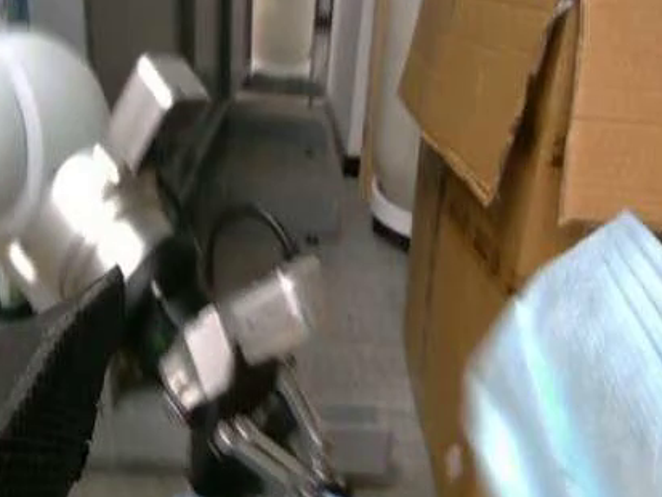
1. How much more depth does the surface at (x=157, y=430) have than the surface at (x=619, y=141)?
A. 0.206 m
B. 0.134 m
A
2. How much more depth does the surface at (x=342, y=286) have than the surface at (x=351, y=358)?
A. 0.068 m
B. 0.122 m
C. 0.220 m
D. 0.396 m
C
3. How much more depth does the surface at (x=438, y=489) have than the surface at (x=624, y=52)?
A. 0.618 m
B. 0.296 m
B
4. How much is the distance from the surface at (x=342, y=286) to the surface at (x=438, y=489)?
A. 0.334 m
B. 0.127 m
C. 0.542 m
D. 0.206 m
C
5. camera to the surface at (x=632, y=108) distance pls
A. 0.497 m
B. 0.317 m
A
